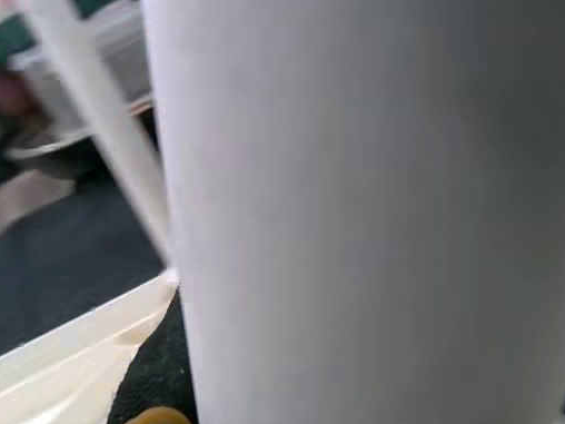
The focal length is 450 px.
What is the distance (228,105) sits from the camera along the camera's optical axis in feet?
0.15

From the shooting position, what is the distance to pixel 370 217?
0.04 m

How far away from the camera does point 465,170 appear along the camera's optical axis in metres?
0.04

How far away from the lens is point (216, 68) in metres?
0.04

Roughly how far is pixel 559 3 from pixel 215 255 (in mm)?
42

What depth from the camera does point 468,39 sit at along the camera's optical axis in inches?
1.53

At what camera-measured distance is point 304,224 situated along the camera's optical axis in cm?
4.7

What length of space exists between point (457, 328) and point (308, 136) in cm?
2.7

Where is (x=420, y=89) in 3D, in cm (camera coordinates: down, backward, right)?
(-1.1, -4.1, 1.2)

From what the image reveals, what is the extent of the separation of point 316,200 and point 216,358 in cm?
2.8

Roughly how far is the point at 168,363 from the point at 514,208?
52 mm

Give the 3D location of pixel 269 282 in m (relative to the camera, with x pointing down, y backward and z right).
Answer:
(0.008, -0.051, -0.001)

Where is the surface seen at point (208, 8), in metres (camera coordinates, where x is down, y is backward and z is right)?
(-0.020, -0.044, -0.007)

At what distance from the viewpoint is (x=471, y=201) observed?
44 millimetres

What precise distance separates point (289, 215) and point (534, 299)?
29 mm

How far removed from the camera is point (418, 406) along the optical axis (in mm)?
55

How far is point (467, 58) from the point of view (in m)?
0.04

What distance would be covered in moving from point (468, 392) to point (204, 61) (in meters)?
0.05
